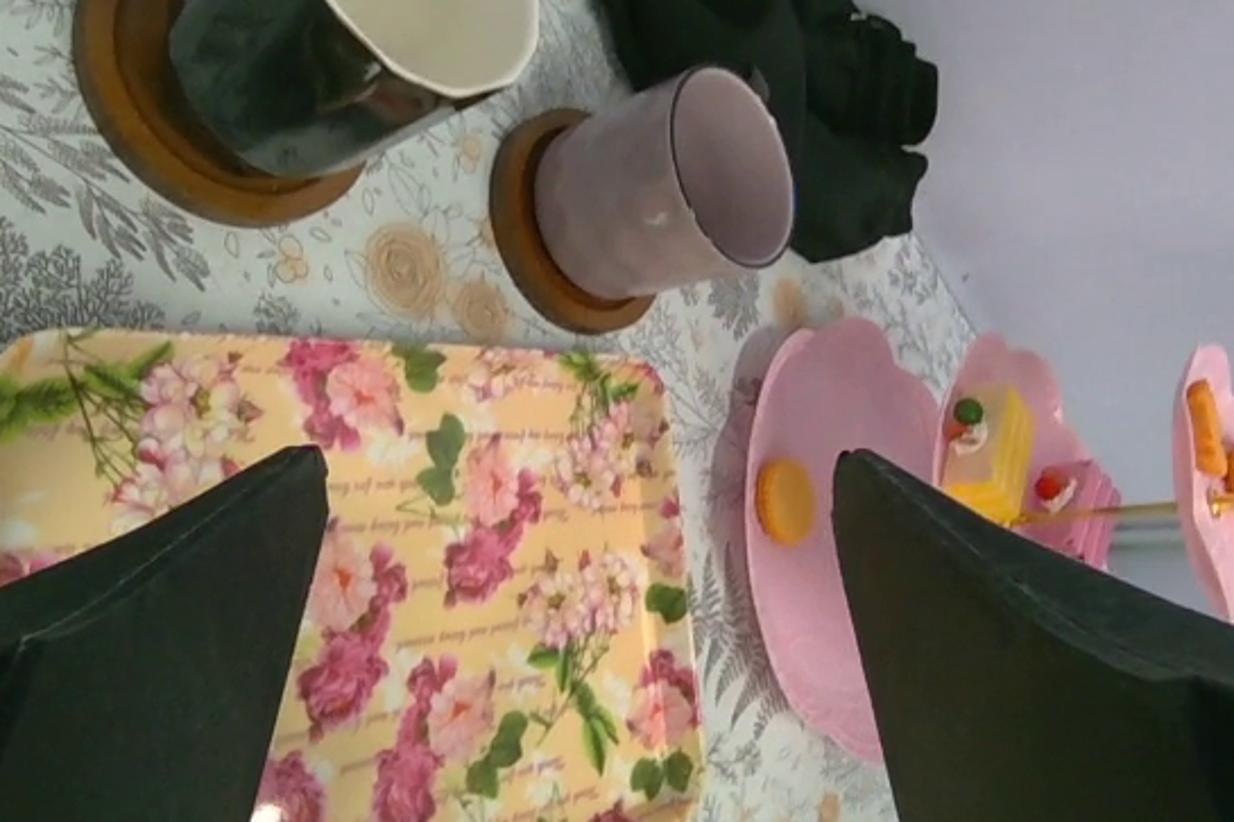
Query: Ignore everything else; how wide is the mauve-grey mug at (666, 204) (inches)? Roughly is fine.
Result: ~3 inches
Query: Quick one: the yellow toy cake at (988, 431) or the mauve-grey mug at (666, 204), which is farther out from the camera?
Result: the yellow toy cake
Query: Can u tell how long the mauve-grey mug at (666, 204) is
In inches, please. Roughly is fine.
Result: ~5 inches
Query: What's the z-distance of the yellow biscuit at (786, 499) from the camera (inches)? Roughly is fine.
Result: ~22 inches
